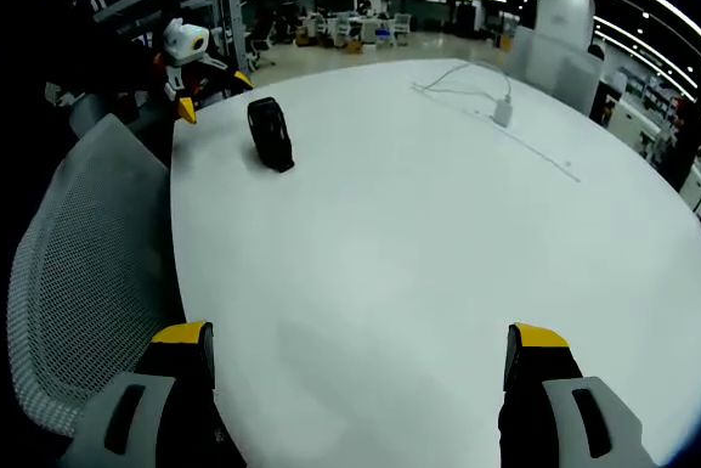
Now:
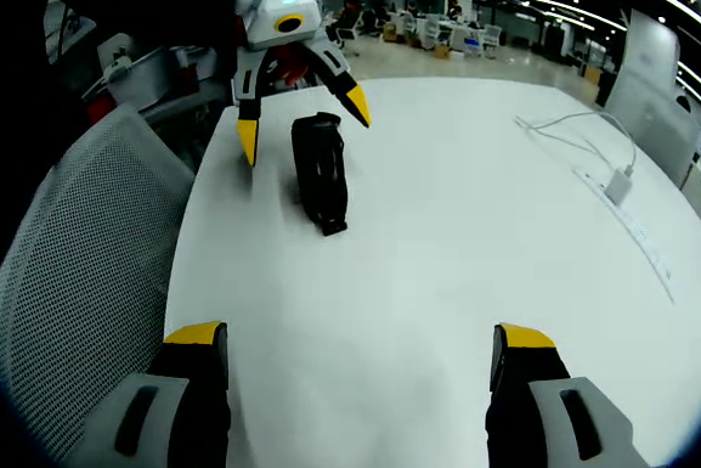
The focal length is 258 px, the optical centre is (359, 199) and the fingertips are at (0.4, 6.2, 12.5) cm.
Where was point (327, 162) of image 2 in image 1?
[276, 122]
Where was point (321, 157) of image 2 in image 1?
[272, 119]
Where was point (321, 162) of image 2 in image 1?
[273, 122]
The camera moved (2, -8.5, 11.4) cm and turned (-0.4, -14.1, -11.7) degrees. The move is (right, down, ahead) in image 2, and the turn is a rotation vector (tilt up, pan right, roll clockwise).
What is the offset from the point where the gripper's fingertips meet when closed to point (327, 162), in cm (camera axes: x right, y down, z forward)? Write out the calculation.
In image 1: (276, 122)
Lens distortion: too large to triangulate
Depth by eye ≈ 22.2 cm
Right of the camera = (x - centre x) × depth / focal length = (327 - 359) × 22.2 / 258 = -2.8 cm
Down from the camera = (y - centre y) × depth / focal length = (162 - 199) × 22.2 / 258 = -3.2 cm
Offset = (right, down, depth) - fingertips = (-2.8, -3.2, 22.2) - (0.4, 6.2, 12.5) = (-3.2, -9.4, 9.7) cm
Would the fingertips close on that exact spot? no
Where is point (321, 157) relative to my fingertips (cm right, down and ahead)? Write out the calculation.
In image 1: (272, 119)
Lens distortion: too large to triangulate
Depth by eye ≈ 22.1 cm
Right of the camera = (x - centre x) × depth / focal length = (321 - 359) × 22.1 / 258 = -3.3 cm
Down from the camera = (y - centre y) × depth / focal length = (157 - 199) × 22.1 / 258 = -3.6 cm
Offset = (right, down, depth) - fingertips = (-3.3, -3.6, 22.1) - (0.4, 6.2, 12.5) = (-3.7, -9.8, 9.6) cm
Would the fingertips close on that exact spot? no
